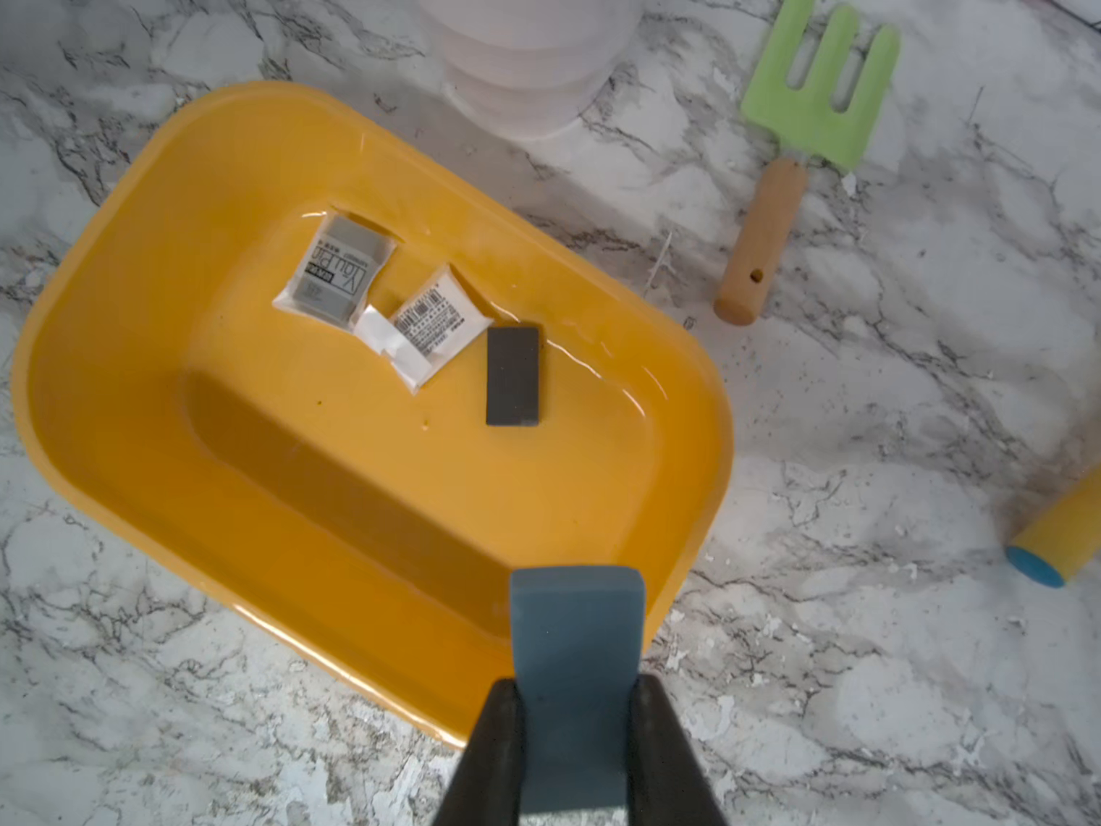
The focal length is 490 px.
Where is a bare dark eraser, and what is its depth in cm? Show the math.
Location: (514, 374)
Edges: (487, 375), (540, 375)
Size in the image = 540 − 487 = 53 px
Real size ≈ 2.5 cm
Distance = focal length × real size / size in the image = 490 × 2.5 / 53 = 23.1 cm
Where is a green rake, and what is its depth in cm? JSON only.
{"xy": [820, 82], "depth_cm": 26.2}
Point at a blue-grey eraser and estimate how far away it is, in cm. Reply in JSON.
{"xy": [578, 640], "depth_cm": 8.5}
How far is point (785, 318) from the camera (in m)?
0.257
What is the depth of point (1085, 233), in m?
0.273
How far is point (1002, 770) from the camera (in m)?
0.247
